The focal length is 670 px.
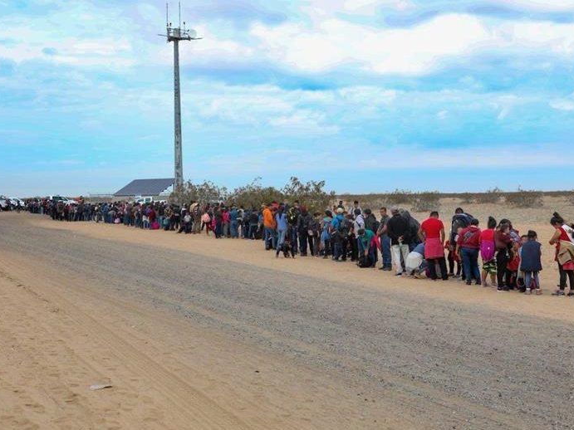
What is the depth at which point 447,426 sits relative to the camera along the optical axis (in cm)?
594

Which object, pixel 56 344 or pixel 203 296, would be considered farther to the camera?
pixel 203 296

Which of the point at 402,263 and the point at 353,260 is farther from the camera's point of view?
the point at 353,260

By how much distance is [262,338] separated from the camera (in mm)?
9385

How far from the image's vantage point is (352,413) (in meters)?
6.21

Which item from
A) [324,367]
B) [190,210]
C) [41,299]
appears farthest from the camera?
[190,210]

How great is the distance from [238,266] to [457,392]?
11923 mm

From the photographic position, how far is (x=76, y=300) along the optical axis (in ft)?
40.3

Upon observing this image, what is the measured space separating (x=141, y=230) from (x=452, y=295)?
2558cm

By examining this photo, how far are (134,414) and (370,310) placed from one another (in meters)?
6.31

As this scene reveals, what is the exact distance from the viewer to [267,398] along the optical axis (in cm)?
658

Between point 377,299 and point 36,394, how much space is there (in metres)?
7.69

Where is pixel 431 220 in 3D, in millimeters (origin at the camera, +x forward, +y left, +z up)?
(15720, -3389, -127)

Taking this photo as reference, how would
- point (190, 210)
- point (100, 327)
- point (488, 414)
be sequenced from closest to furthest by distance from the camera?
1. point (488, 414)
2. point (100, 327)
3. point (190, 210)

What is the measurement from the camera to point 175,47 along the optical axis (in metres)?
50.6

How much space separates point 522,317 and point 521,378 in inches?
150

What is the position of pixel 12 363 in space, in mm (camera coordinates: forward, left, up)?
(7628, 3169, -1715)

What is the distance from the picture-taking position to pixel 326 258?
2093 cm

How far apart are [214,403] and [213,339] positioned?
284cm

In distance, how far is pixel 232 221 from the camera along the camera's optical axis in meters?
29.5

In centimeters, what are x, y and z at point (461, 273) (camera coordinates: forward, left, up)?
(1661, -432, -145)

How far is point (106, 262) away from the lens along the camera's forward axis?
63.7ft

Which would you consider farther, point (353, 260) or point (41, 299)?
point (353, 260)
